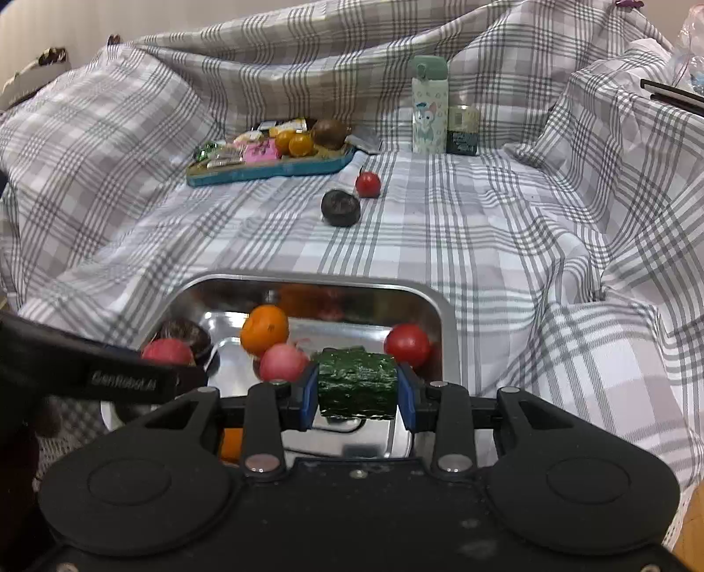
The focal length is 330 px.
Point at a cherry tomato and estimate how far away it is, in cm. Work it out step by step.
Position in the image: (407, 344)
Edges: (390, 330), (429, 360)
Apparent size = sqrt((429 - 390)**2 + (360 - 330)**2) = 49 px
Real size ~ 3.7 cm
Distance from the camera = focal length * real size / apparent size = 330 * 3.7 / 49 = 24.9 cm
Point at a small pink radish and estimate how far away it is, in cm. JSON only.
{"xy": [282, 362], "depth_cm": 21.9}
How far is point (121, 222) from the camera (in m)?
0.45
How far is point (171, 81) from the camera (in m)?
0.53
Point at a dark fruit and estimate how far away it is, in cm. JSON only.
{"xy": [340, 208], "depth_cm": 36.2}
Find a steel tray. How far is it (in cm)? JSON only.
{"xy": [445, 317], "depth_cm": 24.2}
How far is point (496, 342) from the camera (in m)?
0.24
